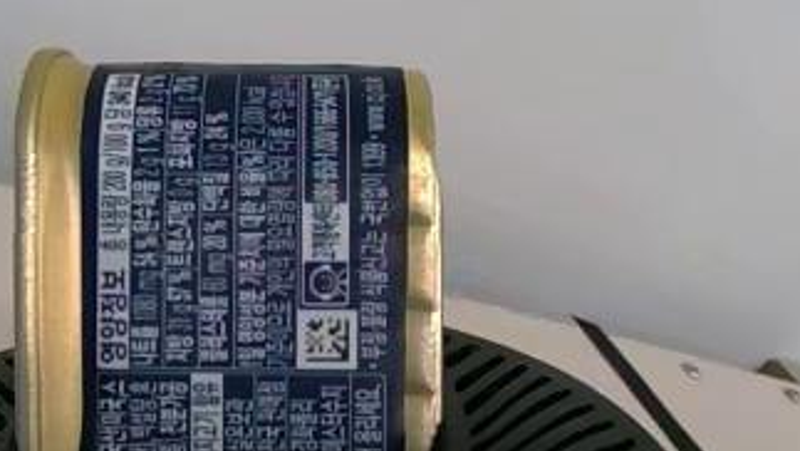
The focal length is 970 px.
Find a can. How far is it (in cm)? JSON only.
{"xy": [229, 226], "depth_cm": 10.4}
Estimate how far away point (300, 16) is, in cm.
43.1
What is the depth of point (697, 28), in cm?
51.8
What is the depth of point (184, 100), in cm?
10.5
